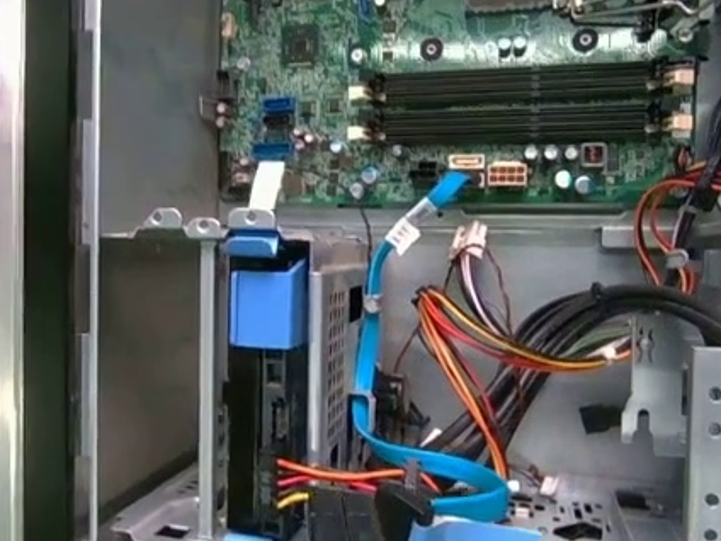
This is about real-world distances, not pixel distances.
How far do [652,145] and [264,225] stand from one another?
20.7 centimetres

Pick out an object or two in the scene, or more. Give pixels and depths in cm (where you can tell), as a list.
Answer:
- orange power leads [458, 380]: 30.0 cm
- blue data cable [368, 353]
- disk [266, 414]: 23.5 cm

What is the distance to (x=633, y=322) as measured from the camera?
0.968 ft

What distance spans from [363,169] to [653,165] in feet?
0.467

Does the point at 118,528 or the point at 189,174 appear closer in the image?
the point at 118,528

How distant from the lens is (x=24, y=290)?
0.232 metres

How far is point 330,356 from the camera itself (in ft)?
0.849

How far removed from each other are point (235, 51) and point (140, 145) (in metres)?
0.099

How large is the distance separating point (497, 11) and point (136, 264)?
21.8 cm

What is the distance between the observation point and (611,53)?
0.335 meters

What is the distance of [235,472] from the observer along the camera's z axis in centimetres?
23.8

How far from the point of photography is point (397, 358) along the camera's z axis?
37.0cm

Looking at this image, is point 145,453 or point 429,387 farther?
point 429,387

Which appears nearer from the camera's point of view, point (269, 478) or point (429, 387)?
point (269, 478)

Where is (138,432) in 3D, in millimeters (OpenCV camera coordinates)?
(-102, 75, 302)

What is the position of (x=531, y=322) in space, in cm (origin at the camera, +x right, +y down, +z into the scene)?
(7.8, 2.4, 31.8)

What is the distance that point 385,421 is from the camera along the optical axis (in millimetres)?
343

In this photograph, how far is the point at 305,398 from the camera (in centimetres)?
24.4
